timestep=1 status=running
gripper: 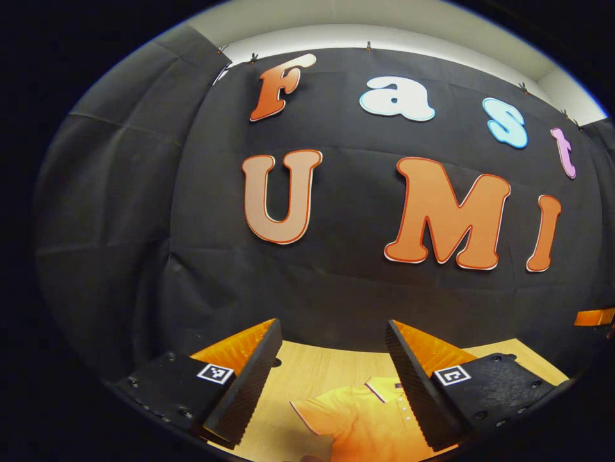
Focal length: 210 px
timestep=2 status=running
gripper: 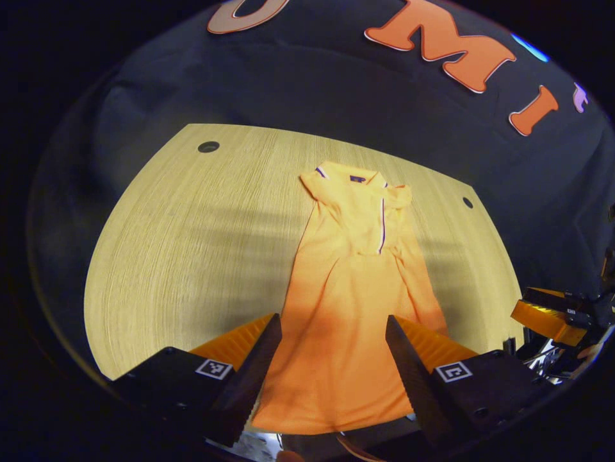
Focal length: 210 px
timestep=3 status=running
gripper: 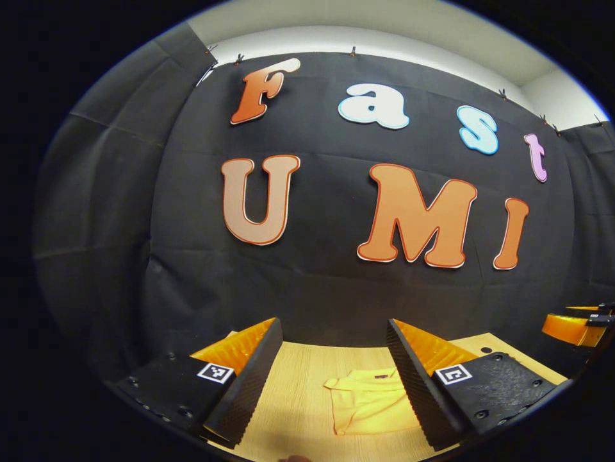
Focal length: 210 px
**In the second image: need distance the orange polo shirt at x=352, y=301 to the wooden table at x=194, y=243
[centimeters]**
Roughly 27.7 centimetres.

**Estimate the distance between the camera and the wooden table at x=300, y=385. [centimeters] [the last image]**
Roughly 41.2 centimetres.

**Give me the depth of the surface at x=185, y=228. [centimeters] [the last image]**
Roughly 66.4 centimetres.

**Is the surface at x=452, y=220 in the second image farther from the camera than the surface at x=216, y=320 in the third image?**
No.

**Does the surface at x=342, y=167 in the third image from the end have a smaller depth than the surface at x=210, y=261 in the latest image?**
Yes.

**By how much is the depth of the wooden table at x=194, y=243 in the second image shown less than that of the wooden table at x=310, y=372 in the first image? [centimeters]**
15.8 centimetres.

